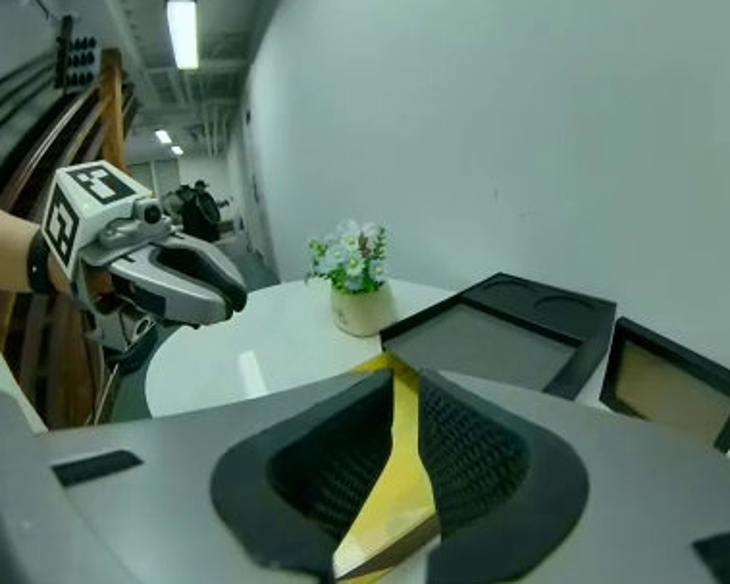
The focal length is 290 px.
(1) What's the distance between point (x=482, y=417) and point (x=650, y=112)?
Options: 70.6 cm | 125.4 cm | 222.7 cm | 39.8 cm
Solution: 39.8 cm
(2) What's the distance between point (x=208, y=372) and point (x=287, y=189)?
Options: 580.9 cm | 1149.7 cm | 293.5 cm | 148.3 cm
Solution: 148.3 cm
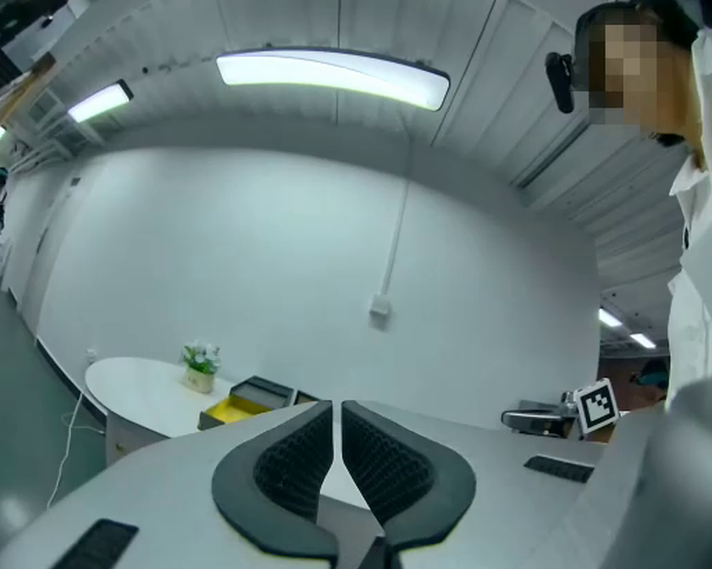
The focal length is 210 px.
(3) What's the distance between point (x=425, y=173) and point (x=220, y=375)?
Options: 348.5 cm | 167.4 cm | 80.4 cm
Solution: 167.4 cm
(4) What's the distance between point (x=220, y=310) and point (x=333, y=132)?
Options: 137.7 cm | 55.4 cm | 87.4 cm | 35.2 cm
Solution: 137.7 cm
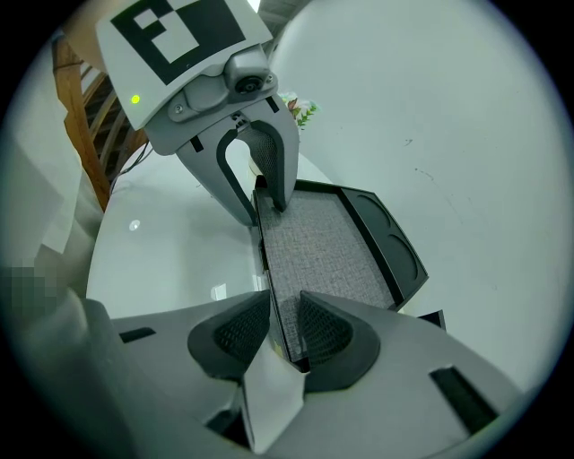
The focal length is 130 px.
(5) What's the distance between point (x=297, y=224) and point (x=267, y=173)?
Options: 6.9 cm | 3.3 cm | 30.0 cm | 14.4 cm
Solution: 6.9 cm
(6) What's the distance between point (x=300, y=103) and point (x=181, y=125)?
Options: 24.3 cm | 11.2 cm
Solution: 24.3 cm
